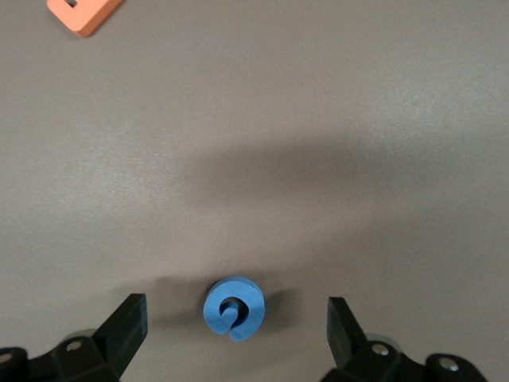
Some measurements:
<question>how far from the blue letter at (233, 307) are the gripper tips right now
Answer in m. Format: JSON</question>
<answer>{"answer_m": 0.003}</answer>
